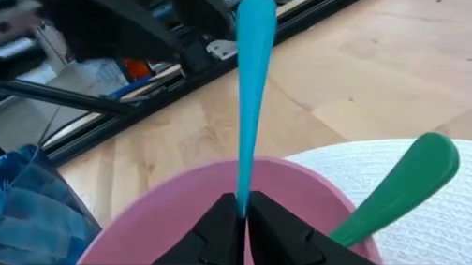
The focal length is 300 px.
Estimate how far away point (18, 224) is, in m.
0.210
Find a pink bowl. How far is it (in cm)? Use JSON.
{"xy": [152, 225], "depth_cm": 18.6}
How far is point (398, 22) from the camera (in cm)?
37.0
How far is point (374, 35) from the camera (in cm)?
37.2
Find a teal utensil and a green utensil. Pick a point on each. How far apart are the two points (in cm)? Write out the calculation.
Teal utensil: at (257, 12), depth ≈ 8.2 cm
Green utensil: at (427, 167), depth ≈ 8.7 cm
Gap in the image plane ≈ 6.5 cm
Depth gap = 8.7 - 8.2 = 0.5 cm
Straight-line distance = √(gap in the image plane² + depth gap²) = √(6.5² + 0.5²) = 6.5 cm
